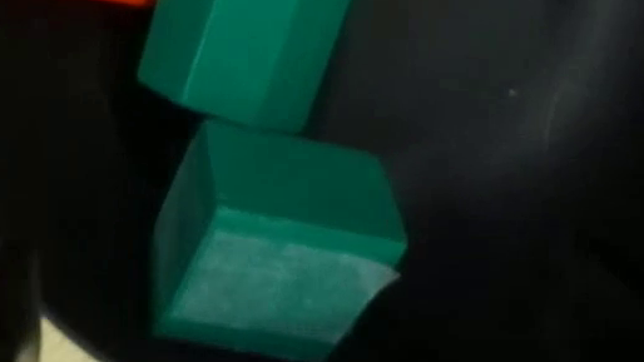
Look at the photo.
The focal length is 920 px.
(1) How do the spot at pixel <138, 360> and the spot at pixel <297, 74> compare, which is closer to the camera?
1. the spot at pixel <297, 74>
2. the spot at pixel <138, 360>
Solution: 2
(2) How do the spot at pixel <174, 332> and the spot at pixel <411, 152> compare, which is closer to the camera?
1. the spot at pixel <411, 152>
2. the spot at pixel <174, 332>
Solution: 2
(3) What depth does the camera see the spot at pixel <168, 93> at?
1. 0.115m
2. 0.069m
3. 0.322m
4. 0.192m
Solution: 4
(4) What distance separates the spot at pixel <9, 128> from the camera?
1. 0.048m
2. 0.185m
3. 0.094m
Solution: 2
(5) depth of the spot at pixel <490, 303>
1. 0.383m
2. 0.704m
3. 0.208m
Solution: 3
